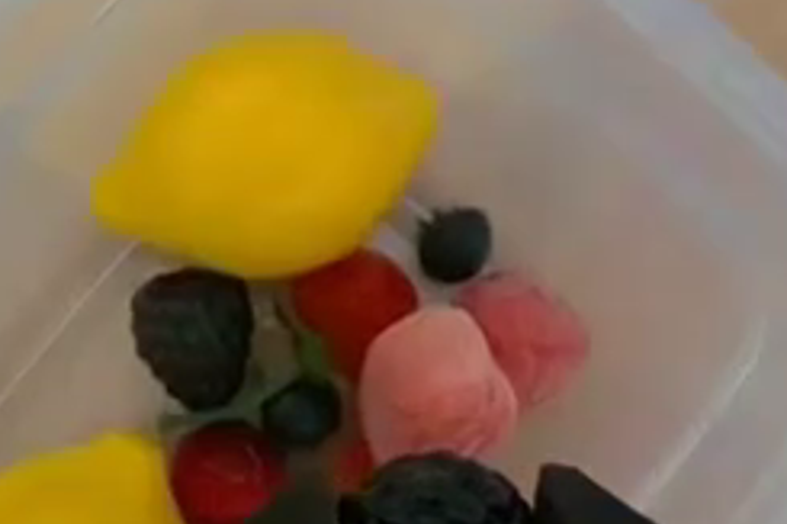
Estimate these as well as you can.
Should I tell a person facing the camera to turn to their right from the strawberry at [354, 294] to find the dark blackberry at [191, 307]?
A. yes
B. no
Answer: A
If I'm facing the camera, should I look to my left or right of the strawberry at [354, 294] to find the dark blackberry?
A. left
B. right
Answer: B
